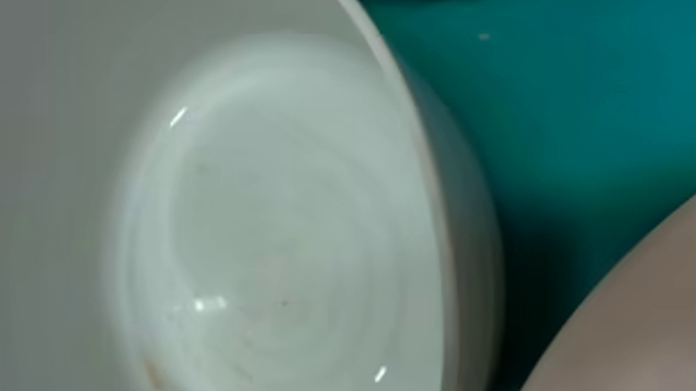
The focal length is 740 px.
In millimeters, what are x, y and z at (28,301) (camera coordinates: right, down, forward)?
(-68, 23, 160)

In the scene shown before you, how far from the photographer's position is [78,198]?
165 millimetres

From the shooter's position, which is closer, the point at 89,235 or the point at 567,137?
the point at 567,137

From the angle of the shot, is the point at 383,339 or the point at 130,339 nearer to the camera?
the point at 383,339

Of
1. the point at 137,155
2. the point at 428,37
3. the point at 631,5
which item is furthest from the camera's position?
the point at 137,155

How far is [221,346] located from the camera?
160 mm

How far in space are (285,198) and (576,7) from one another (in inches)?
2.64

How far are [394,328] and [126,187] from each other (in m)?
0.07

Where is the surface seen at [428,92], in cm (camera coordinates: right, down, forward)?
(1.5, -1.9, 13.9)

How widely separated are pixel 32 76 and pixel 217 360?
2.70 inches

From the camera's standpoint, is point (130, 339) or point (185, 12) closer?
point (185, 12)

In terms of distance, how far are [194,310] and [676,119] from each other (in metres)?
0.10

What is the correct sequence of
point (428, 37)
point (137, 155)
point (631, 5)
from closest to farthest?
point (631, 5)
point (428, 37)
point (137, 155)

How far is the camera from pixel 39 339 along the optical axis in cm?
16.1

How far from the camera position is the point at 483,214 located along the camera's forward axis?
0.419ft

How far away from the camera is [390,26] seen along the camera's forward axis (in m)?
0.15

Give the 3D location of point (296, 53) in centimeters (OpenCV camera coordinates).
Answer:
(-1.0, -2.8, 14.7)

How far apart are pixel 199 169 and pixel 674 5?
100mm

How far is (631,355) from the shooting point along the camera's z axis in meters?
0.11

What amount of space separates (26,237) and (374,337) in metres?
0.08

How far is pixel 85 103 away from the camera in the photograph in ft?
0.52

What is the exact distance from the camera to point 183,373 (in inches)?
6.44

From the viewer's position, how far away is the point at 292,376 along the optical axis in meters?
0.15
